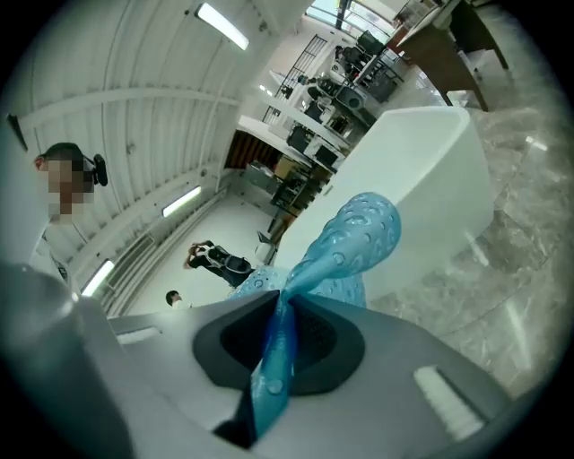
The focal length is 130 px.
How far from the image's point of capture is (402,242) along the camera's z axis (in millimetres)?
456

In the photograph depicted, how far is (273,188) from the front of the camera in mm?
4304

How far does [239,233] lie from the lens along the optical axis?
4.79 meters

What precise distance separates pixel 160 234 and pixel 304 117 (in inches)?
185.46

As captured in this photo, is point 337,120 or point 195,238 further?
point 195,238

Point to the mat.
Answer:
(274, 359)

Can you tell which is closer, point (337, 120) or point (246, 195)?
point (337, 120)

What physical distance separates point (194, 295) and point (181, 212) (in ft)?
7.85

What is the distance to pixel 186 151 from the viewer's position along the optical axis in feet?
8.00

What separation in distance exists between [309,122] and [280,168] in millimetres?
1421

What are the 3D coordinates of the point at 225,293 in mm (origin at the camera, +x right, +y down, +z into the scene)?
(-1576, 1859, 3296)

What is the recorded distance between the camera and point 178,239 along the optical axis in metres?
3.29

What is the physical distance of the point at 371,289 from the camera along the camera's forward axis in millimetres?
693

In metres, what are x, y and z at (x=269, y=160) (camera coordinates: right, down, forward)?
(-0.578, -2.656, 5.207)

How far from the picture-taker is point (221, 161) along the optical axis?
148.19 inches

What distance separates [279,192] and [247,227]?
7.407 feet

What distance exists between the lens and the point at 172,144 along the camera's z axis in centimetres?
192.7
